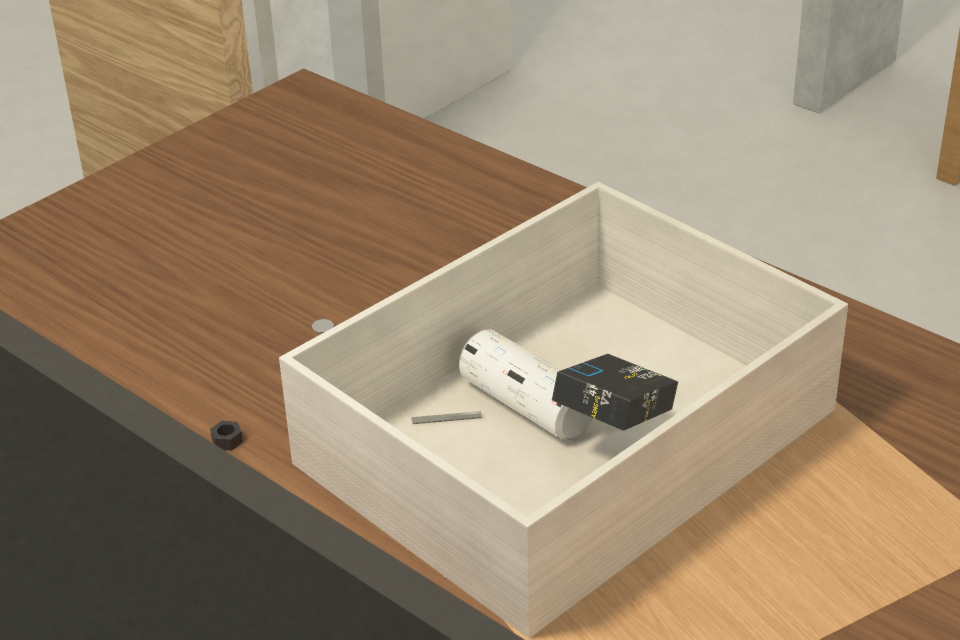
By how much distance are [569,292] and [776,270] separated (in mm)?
244

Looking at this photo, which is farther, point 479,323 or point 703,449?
point 479,323

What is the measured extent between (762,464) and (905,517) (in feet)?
0.435

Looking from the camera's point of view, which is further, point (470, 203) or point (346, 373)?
point (470, 203)

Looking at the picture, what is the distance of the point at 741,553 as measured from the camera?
1.368 metres

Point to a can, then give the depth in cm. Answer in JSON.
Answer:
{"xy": [519, 382], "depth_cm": 148.6}

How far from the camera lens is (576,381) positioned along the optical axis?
4.611 ft

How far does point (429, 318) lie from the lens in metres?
1.515

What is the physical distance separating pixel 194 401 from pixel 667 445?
1.577ft

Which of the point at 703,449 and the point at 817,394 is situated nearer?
the point at 703,449

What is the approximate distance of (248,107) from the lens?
6.633 ft

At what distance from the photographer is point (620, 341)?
160.6 cm

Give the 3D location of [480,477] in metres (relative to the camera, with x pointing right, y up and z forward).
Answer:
(0.000, -0.139, 1.449)

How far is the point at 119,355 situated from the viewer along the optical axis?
1617 mm

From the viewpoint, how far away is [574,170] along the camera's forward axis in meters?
3.124

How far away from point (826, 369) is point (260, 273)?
0.606m

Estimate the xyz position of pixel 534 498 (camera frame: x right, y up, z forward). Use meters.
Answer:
(0.047, -0.155, 1.425)

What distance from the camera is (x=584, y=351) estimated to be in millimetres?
1594
